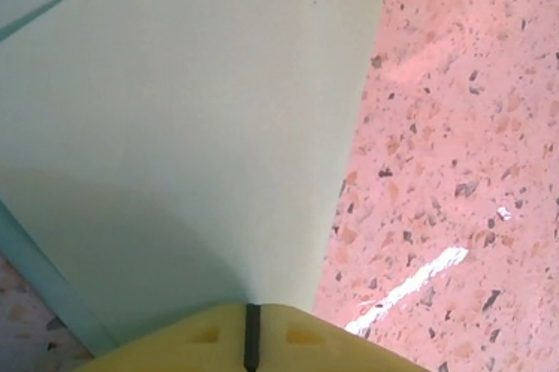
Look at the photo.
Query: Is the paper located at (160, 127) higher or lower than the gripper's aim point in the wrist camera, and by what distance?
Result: Up 35 millimeters.
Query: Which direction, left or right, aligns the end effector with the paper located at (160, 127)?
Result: Left.
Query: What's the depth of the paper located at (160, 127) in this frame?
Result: Approximately 82 millimeters.
